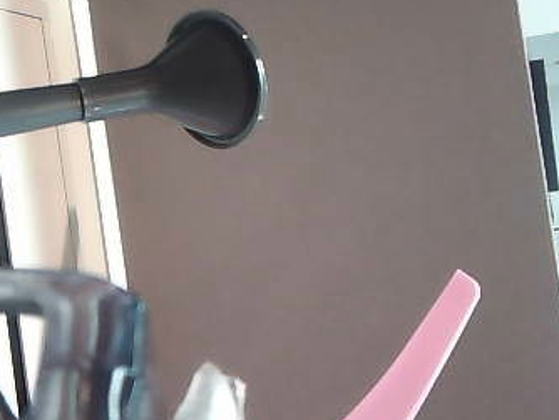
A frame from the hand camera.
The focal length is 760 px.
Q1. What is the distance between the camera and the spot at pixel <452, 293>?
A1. Approx. 391 mm

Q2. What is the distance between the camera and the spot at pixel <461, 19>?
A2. Approx. 503 mm

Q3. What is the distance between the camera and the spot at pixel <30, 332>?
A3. Approx. 516 mm

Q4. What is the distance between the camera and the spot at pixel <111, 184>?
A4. Approx. 617 mm

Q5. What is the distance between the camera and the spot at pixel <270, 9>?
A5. Approx. 545 mm

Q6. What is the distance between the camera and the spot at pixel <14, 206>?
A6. Approx. 512 mm

